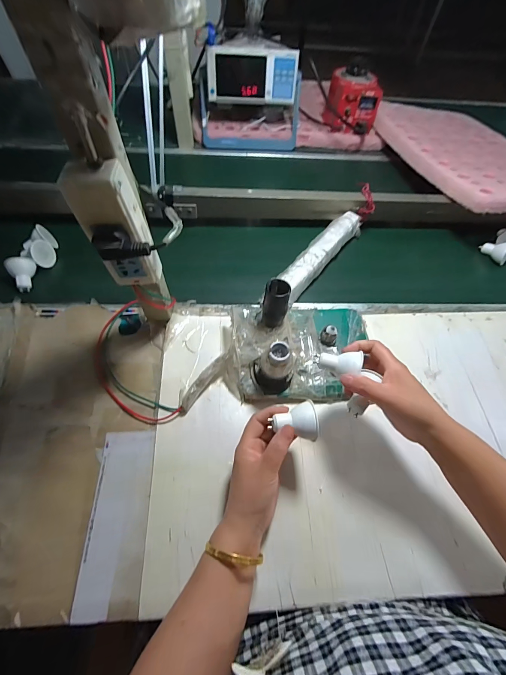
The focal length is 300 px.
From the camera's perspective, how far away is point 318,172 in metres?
0.86

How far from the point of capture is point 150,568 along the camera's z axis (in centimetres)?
34.2

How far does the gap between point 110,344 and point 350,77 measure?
0.93m

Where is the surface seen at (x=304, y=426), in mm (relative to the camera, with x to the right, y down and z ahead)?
(59, 102, 341)

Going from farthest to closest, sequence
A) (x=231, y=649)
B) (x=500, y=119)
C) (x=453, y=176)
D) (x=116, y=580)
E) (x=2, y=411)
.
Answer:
(x=500, y=119) → (x=453, y=176) → (x=2, y=411) → (x=116, y=580) → (x=231, y=649)

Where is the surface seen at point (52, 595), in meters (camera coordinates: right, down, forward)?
(-0.219, 0.280, 0.326)

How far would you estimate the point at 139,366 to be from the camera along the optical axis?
0.47 meters

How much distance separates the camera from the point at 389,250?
77.4cm

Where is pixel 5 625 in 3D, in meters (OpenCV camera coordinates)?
(-0.261, 0.303, 0.316)

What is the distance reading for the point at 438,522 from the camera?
0.38 meters

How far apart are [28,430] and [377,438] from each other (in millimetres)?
484

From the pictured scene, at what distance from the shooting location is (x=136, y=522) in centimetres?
36.5

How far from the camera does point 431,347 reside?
51.5 cm

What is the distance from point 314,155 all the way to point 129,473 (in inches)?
34.81

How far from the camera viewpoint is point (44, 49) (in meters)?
0.21

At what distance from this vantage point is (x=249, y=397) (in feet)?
1.45

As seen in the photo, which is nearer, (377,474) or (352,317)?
(377,474)

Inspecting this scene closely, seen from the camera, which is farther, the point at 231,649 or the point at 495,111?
the point at 495,111

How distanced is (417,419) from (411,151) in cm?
70.1

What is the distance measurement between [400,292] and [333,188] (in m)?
0.36

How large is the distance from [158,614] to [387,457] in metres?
0.33

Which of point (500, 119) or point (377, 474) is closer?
point (377, 474)

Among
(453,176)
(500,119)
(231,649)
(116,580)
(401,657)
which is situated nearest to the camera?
(401,657)
